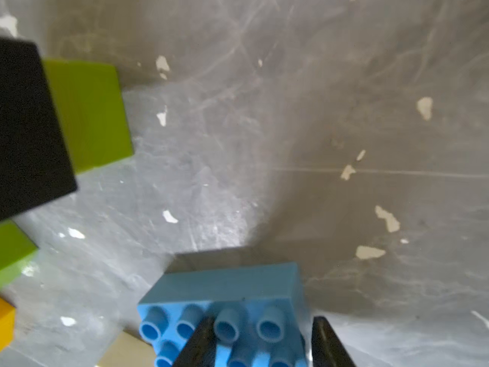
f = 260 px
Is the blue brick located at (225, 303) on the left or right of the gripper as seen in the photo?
Pretty sure it's left.

